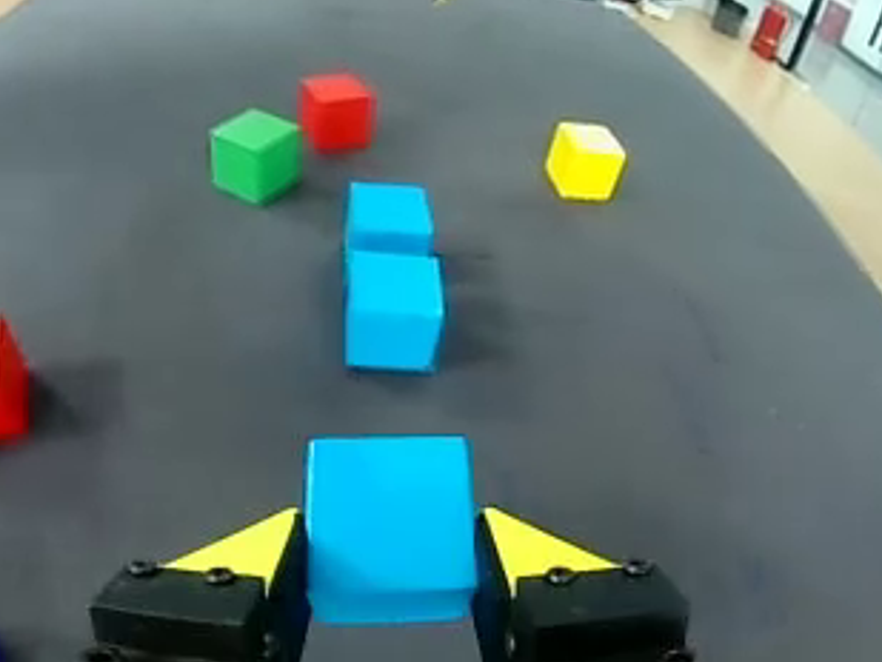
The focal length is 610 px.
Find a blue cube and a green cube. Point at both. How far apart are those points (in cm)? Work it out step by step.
Blue cube: pixel (389, 503), depth ≈ 9.8 cm
Green cube: pixel (252, 146), depth ≈ 25.3 cm
Difference in the image plane ≈ 12.1 cm
Depth difference = 25.3 − 9.8 = 15.5 cm
Total distance = √(difference in the image plane² + depth difference²) = √(12.1² + 15.5²) = 19.7 cm
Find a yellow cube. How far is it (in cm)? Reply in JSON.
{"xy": [586, 155], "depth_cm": 30.1}
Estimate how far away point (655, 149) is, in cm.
38.0
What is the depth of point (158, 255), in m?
0.238
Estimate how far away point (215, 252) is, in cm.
24.4
